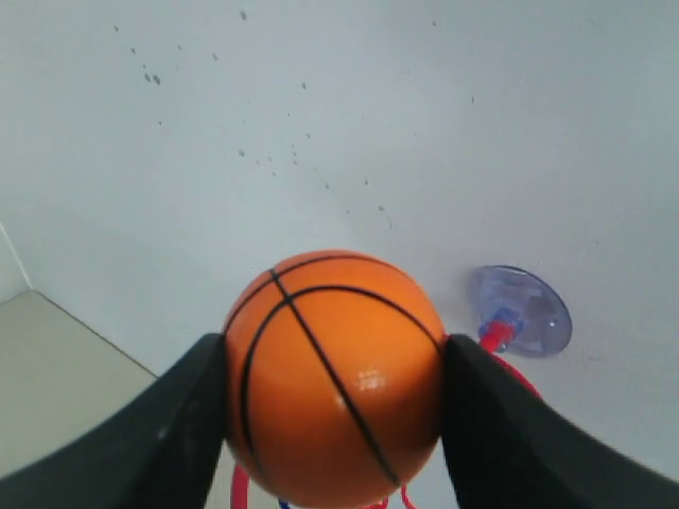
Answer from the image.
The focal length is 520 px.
(1) The bluish suction cup at (x=510, y=296) is to the right of the end effector, true?
Solution: yes
(2) tcp to the bluish suction cup at (x=510, y=296) along the approach axis, how far
A rough figure will do.
Solution: 8 centimeters
